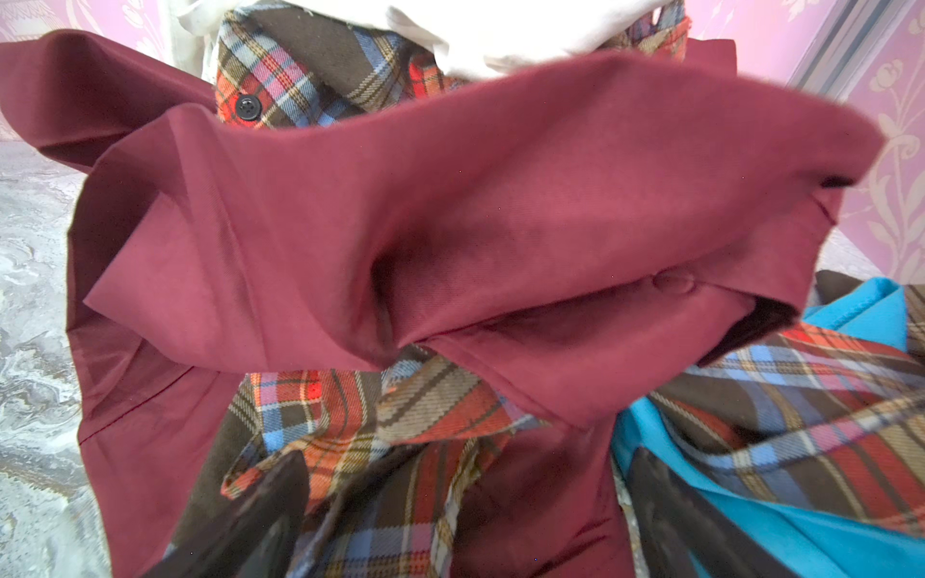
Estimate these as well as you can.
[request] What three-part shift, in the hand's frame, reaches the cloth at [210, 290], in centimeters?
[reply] left: 10 centimetres, up: 2 centimetres, forward: 6 centimetres
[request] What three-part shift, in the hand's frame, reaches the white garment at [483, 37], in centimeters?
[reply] right: 1 centimetre, up: 11 centimetres, forward: 10 centimetres
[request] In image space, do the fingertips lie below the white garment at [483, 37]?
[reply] yes
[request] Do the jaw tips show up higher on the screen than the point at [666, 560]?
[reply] yes
